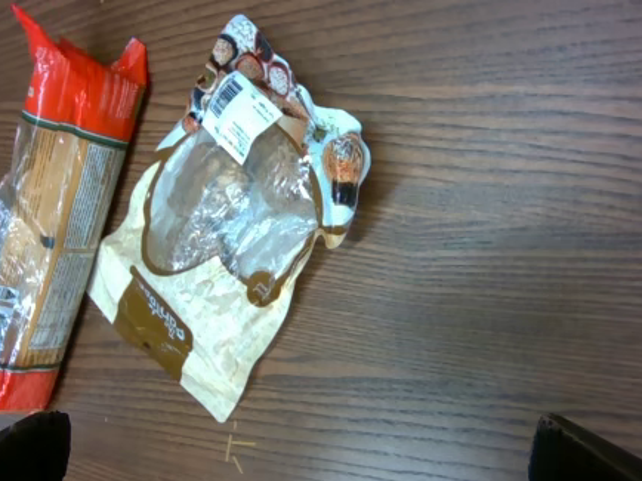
Along the gripper's axis, how far is the orange-ended spaghetti pack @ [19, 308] ahead of the jaws, in inches?
8.6
To get my fingers lined up with the orange-ended spaghetti pack, which way and how far do I move sideways, in inches? Count right as positive.
-7.7
